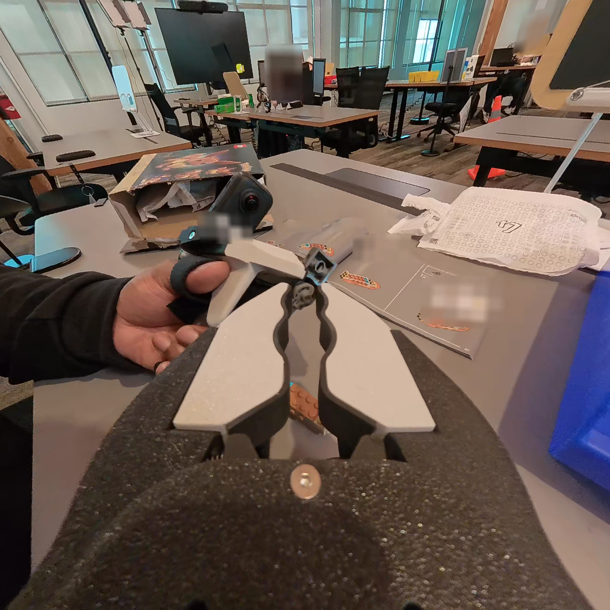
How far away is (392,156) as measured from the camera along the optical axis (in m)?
3.681

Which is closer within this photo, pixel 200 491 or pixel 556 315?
pixel 200 491

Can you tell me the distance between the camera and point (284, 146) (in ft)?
10.238

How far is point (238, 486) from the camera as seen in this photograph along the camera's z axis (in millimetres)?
49

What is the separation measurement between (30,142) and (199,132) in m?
2.812

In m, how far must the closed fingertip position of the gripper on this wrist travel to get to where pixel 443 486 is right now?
0.108

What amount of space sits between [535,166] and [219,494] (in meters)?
1.899

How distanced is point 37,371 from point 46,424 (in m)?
0.057

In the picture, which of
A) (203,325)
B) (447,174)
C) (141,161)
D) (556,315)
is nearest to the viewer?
(203,325)

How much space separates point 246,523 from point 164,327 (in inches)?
7.94

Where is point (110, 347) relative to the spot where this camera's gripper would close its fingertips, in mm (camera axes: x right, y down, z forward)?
(-169, 46, 79)

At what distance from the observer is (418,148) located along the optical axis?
153.15 inches

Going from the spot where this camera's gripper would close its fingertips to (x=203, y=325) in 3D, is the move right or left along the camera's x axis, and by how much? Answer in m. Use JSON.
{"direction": "left", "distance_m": 0.075}

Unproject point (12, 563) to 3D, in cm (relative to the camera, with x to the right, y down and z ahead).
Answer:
(-17.6, 15.5, 15.4)

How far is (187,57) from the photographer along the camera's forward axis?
4.259 metres

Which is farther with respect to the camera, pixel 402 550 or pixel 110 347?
pixel 110 347

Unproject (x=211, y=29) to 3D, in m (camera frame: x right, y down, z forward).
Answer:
(-1.573, -4.643, 4.316)

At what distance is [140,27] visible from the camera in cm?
338.5

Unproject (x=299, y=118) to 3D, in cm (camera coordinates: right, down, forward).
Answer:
(-4.9, -165.1, 227.2)

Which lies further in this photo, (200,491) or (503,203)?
(503,203)

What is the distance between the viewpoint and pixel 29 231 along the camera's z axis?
166.1 cm

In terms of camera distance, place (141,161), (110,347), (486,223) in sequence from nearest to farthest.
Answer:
(110,347)
(486,223)
(141,161)

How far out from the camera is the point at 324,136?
238.7 centimetres

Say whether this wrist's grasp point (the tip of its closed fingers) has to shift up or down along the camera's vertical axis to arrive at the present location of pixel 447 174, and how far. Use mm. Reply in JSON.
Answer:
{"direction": "up", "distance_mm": 1521}

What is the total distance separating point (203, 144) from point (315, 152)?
4.349 meters

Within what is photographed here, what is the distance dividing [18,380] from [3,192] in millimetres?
2124

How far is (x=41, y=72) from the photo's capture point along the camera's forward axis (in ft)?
13.033
